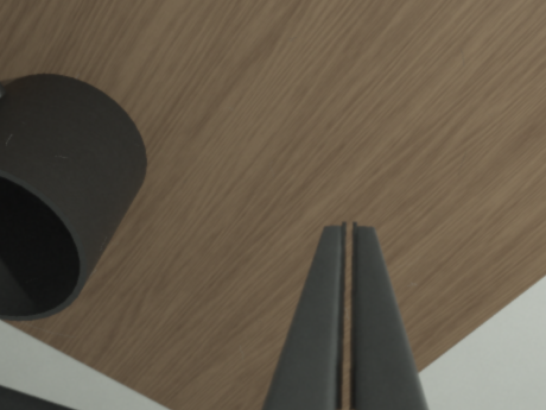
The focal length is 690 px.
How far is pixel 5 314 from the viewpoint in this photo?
32.6cm

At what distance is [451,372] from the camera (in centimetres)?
42.6

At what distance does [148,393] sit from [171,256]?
12.5 centimetres

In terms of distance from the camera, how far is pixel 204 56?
1.076ft

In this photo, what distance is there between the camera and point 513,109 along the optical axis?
318mm

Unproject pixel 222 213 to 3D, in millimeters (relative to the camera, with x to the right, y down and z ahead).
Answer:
(-27, 4, 379)

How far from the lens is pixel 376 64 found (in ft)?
1.04

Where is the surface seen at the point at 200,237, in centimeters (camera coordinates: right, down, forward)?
(-4.1, 1.8, 39.1)

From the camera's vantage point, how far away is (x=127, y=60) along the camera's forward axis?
0.34 metres

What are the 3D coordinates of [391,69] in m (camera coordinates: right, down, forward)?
(0.055, -0.063, 0.317)

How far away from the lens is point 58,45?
33.7 cm

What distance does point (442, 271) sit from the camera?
0.38m

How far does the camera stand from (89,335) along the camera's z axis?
450mm
